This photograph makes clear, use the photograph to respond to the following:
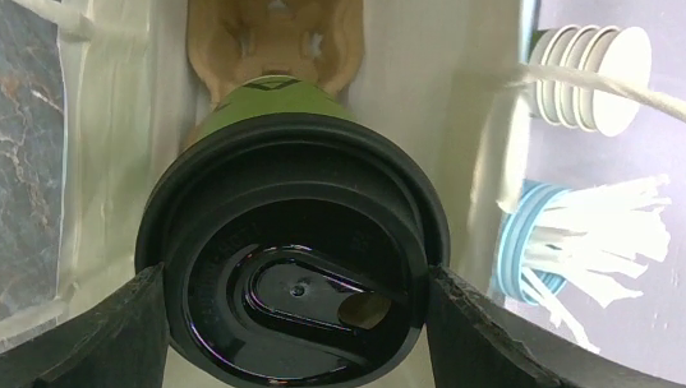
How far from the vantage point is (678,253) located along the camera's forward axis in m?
0.630

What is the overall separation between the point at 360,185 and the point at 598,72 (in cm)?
38.8

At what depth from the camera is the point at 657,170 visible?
633 mm

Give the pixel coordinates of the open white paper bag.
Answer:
[116, 50]

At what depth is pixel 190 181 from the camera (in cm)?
13.8

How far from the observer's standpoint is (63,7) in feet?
1.066

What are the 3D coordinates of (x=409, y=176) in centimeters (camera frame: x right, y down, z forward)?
(1.7, -0.4, 14.6)

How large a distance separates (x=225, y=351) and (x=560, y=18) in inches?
25.74

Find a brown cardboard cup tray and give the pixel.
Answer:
[277, 12]

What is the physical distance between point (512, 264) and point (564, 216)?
58mm

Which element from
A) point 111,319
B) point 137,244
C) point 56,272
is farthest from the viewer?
point 56,272

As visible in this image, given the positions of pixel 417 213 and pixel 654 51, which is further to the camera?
pixel 654 51

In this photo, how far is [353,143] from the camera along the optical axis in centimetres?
14.1

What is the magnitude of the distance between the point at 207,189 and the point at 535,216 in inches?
14.59

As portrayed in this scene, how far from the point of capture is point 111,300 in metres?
0.110

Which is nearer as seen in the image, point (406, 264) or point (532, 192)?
point (406, 264)

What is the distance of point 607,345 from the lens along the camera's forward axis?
2.321 feet

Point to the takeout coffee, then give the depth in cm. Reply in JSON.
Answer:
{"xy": [293, 278], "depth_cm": 14.4}

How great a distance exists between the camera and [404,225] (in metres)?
0.138

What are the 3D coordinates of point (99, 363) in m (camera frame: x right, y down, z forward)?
(-0.040, 0.028, 0.087)
